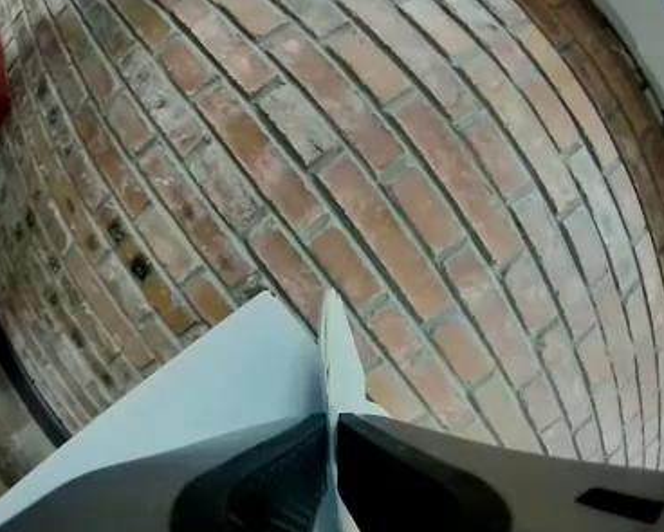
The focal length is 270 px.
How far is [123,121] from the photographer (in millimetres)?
350

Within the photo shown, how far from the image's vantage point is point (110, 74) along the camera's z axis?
34.0cm

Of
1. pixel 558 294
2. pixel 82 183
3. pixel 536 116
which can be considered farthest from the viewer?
pixel 82 183

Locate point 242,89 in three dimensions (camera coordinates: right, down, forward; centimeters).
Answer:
(-12.2, -24.6, 33.2)

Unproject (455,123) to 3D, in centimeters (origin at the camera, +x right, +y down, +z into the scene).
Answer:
(16.1, -18.8, 32.0)

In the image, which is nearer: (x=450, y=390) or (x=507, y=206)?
(x=507, y=206)

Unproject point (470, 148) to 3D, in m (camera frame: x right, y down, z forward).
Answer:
(0.180, -0.155, 0.323)

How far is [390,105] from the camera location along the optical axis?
1.060 feet

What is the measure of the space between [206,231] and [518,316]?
463 millimetres

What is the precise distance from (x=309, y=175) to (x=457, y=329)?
0.945 ft

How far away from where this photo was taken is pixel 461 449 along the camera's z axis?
0.216 feet

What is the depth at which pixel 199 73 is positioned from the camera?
333 millimetres

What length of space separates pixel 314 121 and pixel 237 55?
0.528 ft

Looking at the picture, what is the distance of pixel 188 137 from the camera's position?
347 mm

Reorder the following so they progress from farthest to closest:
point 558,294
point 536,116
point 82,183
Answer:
point 82,183 → point 558,294 → point 536,116

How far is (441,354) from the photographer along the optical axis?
0.360 m

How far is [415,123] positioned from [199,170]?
11.72 inches

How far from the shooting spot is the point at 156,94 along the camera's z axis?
341mm

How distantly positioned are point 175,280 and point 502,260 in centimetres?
46.9

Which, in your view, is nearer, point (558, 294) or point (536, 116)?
point (536, 116)

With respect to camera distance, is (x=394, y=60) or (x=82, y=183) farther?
(x=82, y=183)

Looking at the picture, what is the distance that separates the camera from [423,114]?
0.322 meters

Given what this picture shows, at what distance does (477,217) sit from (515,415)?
33.6 centimetres
